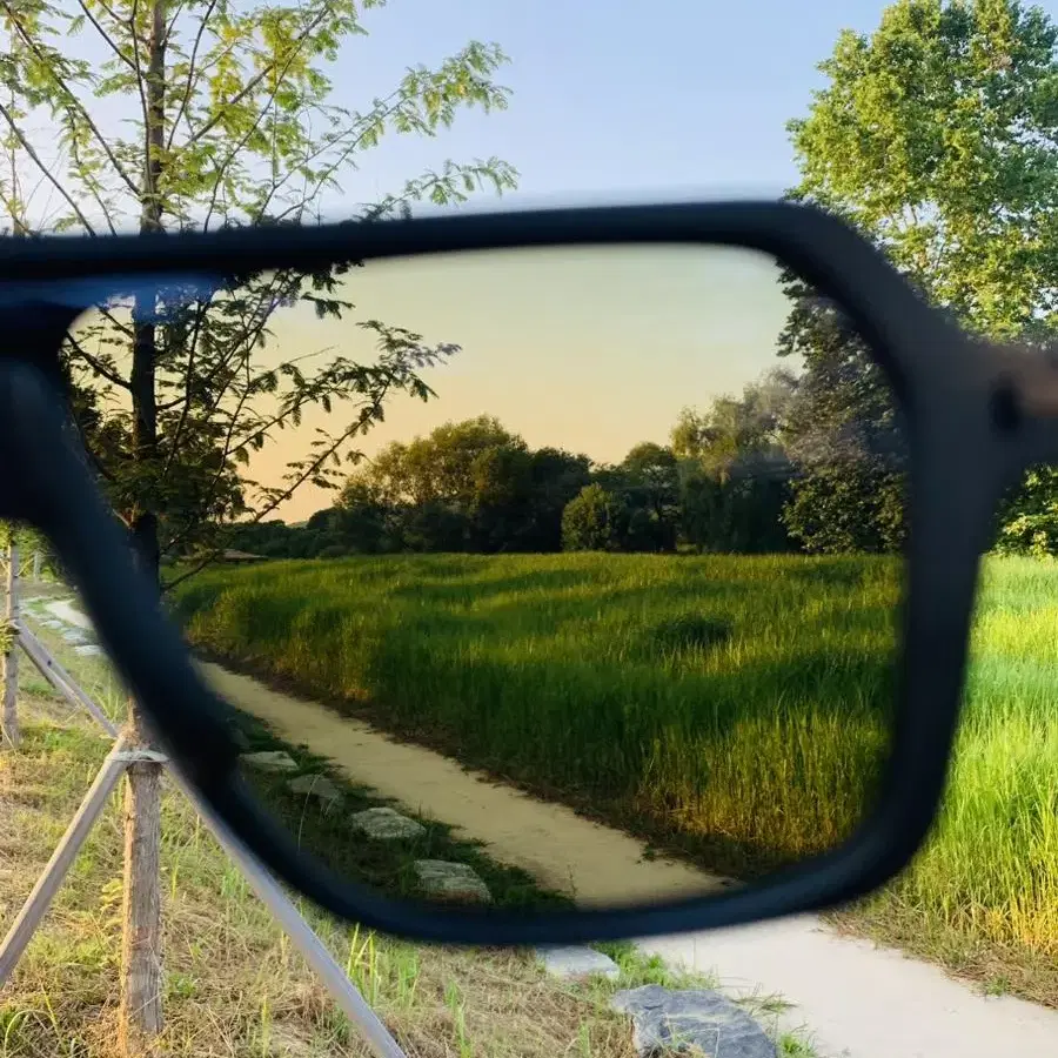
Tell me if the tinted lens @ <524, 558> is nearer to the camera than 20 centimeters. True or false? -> true
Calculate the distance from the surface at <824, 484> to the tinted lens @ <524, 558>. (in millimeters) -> 20 millimeters
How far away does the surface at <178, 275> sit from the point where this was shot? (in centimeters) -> 9.7 centimeters
